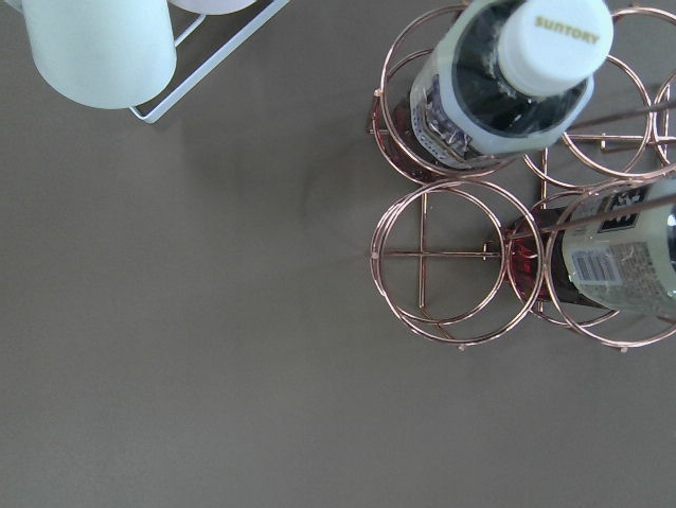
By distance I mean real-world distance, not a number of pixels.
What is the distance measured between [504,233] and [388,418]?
0.538 feet

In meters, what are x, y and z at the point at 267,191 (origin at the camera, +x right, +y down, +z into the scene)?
(-0.053, -0.047, 0.369)

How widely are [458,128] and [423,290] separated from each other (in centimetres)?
17.2

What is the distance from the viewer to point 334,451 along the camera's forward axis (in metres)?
0.376

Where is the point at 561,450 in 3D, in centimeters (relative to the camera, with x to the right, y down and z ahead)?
(17.1, 15.1, 37.7)

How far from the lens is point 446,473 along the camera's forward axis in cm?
37.7

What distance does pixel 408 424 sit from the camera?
37.6cm

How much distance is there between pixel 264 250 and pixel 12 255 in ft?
0.624

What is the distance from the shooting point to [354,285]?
0.372 meters

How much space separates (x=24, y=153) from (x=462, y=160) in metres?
0.319

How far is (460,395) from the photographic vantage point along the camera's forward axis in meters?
0.375

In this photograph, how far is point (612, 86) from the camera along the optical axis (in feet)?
1.200

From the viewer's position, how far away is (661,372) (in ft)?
1.229

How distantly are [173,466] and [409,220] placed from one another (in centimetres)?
26.1

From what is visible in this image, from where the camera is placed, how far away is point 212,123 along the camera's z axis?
36.6cm

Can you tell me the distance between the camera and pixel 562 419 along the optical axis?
0.376 meters

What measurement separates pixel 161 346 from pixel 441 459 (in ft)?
0.755

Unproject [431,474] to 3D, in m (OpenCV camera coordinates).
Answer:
(0.072, 0.169, 0.377)
